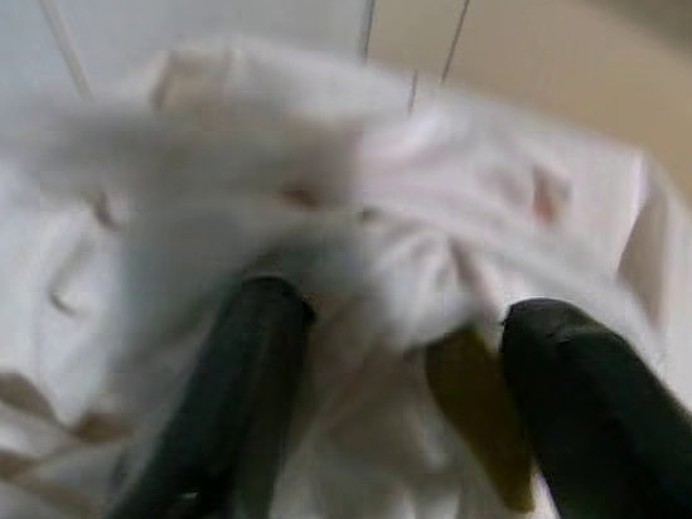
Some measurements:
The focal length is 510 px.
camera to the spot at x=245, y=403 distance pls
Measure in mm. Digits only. 64
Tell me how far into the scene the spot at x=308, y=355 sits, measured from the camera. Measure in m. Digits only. 0.097
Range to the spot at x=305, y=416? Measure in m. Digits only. 0.094
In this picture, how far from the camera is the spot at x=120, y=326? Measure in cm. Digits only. 9.6
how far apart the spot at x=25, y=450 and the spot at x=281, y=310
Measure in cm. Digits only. 5.7
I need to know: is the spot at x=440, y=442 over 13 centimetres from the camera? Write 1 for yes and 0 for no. 0
